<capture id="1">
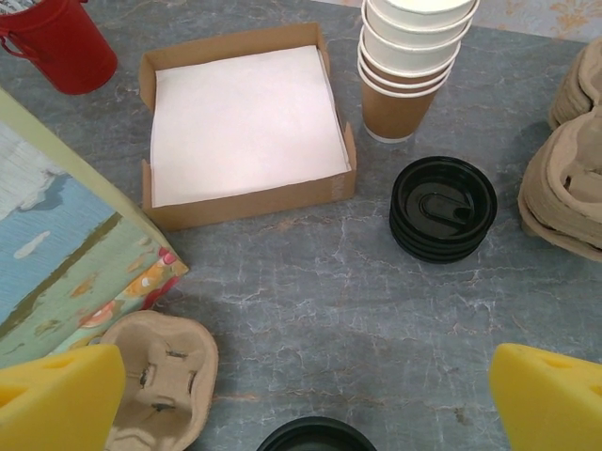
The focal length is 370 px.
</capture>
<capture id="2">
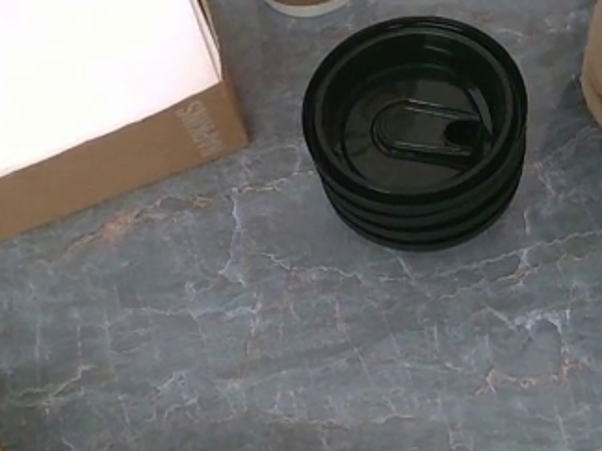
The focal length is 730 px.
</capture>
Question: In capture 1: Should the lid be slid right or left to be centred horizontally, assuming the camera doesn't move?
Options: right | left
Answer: left

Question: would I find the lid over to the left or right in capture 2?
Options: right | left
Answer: right

